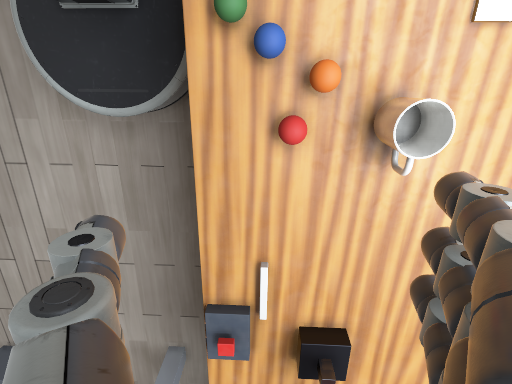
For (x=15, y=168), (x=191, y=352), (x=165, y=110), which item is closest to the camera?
(x=165, y=110)

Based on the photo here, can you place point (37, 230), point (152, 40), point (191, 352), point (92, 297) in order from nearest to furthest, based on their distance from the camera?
point (92, 297)
point (152, 40)
point (37, 230)
point (191, 352)

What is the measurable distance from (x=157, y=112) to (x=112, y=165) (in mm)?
344

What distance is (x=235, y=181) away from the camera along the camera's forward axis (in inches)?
21.97

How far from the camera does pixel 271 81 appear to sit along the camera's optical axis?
1.611 ft

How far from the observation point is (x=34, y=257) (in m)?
1.561

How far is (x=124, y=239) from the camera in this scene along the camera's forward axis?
15.5 centimetres

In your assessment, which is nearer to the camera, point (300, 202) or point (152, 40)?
point (300, 202)

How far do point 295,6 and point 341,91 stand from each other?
15.1 centimetres

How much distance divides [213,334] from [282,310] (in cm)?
16.7

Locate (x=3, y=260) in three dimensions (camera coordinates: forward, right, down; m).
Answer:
(1.578, -1.382, 0.375)

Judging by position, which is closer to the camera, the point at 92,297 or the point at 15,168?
the point at 92,297

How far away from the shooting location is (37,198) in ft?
4.701

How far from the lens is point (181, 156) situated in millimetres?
1322

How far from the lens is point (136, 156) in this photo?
1332mm

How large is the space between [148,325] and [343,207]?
5.184 feet

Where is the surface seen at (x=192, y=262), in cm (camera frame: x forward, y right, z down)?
(152.6, -33.6, 37.3)

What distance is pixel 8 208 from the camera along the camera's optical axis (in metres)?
1.461

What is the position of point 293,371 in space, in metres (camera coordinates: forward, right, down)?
(0.733, 0.095, 0.456)

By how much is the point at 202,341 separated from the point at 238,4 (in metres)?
1.775

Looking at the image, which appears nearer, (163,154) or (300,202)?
(300,202)

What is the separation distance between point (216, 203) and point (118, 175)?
0.984 meters

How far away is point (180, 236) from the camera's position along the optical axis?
1473mm
